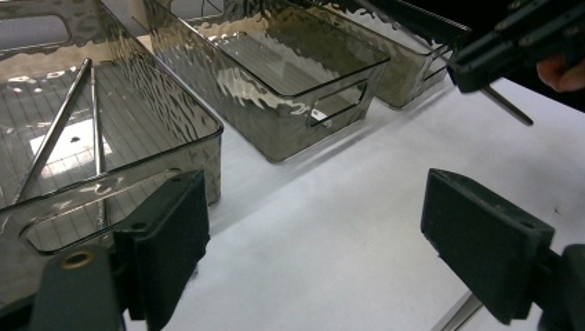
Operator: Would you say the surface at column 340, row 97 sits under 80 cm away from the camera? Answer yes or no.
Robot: Yes
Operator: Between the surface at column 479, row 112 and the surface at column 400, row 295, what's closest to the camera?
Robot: The surface at column 400, row 295
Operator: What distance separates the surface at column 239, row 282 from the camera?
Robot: 20 cm
